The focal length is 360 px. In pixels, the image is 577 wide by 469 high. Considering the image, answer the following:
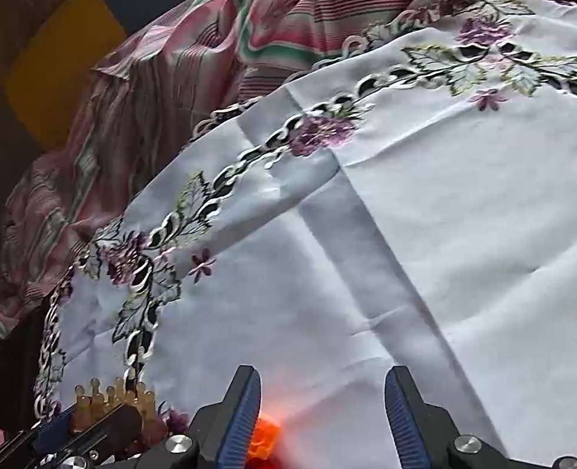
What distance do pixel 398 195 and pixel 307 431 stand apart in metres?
0.157

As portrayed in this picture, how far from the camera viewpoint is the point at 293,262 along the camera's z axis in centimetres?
24.5

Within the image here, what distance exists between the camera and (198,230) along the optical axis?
0.314 m

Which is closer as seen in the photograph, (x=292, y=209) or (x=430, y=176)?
(x=430, y=176)

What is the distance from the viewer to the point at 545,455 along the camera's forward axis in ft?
0.349

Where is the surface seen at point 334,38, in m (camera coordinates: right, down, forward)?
(0.047, -0.228, 0.373)

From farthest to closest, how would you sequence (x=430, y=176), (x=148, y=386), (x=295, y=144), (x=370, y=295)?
(x=295, y=144), (x=148, y=386), (x=430, y=176), (x=370, y=295)

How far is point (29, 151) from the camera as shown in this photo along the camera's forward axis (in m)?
0.807

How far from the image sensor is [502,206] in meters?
0.189

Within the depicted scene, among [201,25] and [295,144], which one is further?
[201,25]

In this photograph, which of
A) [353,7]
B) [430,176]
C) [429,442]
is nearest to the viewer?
[429,442]

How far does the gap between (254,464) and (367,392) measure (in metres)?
0.070

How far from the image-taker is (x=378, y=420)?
158 millimetres

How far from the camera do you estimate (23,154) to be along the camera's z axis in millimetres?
809

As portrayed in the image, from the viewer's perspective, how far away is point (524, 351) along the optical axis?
14.0 cm

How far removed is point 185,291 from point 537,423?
260mm

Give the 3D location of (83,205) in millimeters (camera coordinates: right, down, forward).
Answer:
(-387, -65, 606)

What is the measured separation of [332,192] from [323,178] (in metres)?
0.018

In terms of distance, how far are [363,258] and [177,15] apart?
701mm

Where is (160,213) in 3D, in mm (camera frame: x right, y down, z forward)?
(-136, -24, 370)

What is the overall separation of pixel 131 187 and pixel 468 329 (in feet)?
1.809

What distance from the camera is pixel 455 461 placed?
62mm

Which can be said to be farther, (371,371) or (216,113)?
(216,113)
